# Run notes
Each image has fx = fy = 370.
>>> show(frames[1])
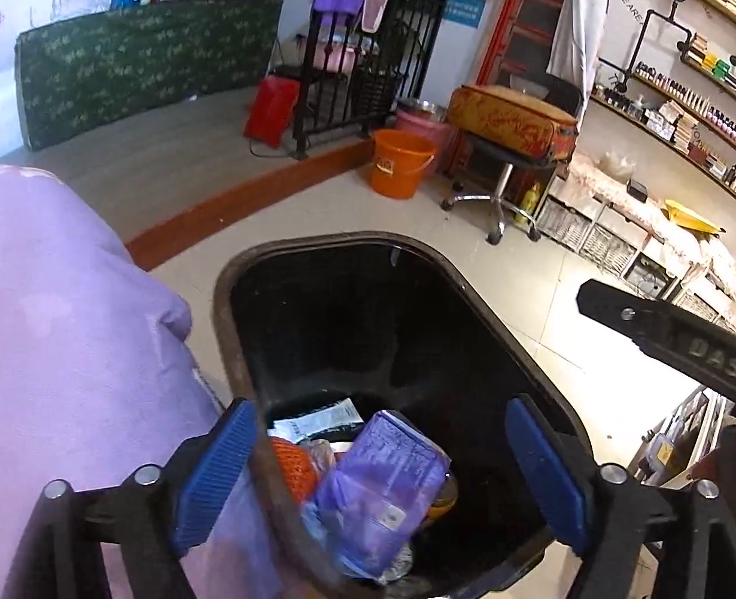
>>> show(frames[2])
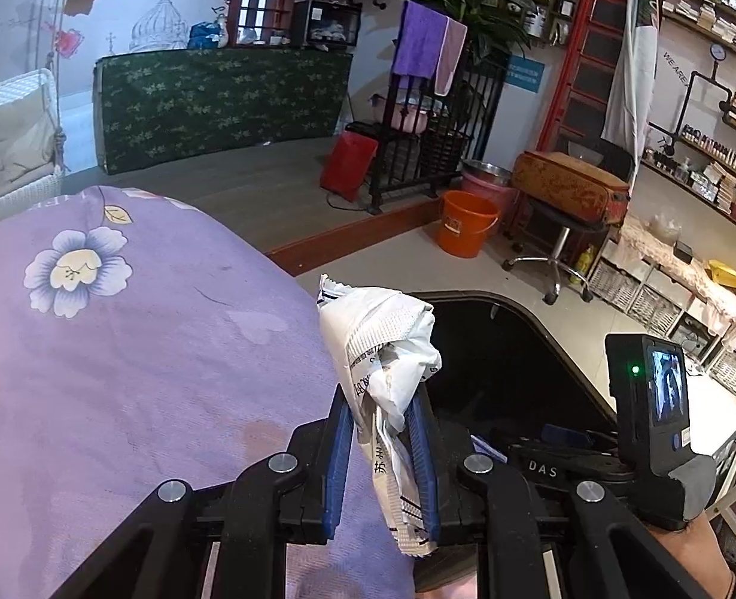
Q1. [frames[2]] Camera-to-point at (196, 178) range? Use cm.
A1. 179 cm

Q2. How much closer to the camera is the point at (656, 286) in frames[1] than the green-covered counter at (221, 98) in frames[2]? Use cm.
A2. 53 cm

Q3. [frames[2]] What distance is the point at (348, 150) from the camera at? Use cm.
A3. 171 cm

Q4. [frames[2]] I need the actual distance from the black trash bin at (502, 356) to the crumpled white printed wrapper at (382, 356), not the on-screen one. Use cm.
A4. 39 cm

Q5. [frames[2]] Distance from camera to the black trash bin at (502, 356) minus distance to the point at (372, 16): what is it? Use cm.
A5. -185 cm

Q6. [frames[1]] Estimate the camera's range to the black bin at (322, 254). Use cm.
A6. 33 cm

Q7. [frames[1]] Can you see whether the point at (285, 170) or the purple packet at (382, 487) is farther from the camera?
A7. The point at (285, 170)

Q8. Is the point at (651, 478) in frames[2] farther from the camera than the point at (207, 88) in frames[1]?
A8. No

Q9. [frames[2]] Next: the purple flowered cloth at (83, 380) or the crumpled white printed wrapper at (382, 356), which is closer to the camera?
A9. The crumpled white printed wrapper

